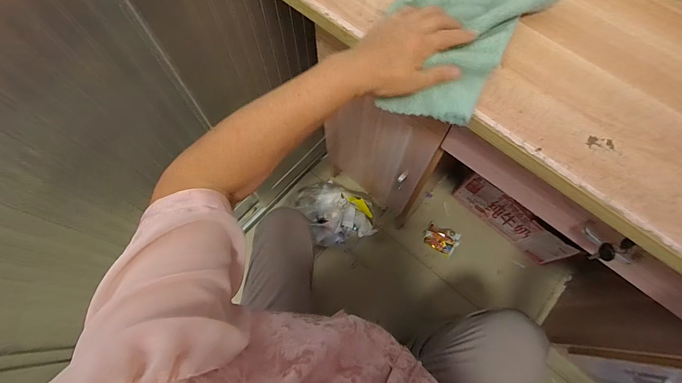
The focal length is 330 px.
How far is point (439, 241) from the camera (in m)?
1.024
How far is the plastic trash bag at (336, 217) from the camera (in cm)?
99.7
